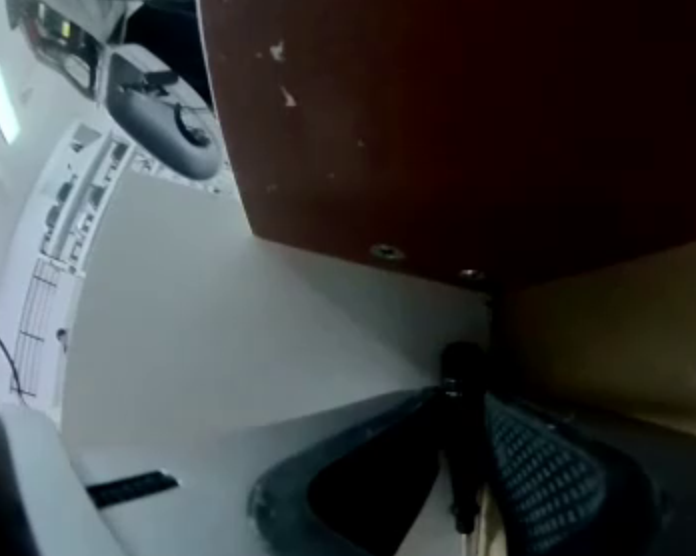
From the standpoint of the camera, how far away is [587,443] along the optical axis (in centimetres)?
4.1

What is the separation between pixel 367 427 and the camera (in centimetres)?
7.0

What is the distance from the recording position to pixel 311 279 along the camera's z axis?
0.118m

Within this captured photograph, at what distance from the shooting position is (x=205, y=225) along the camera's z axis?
0.119 meters

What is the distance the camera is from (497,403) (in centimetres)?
7.3

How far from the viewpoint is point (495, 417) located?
0.242 feet

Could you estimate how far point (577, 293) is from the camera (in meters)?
0.076

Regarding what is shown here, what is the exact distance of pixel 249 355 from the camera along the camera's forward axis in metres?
0.126

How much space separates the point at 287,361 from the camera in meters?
0.115
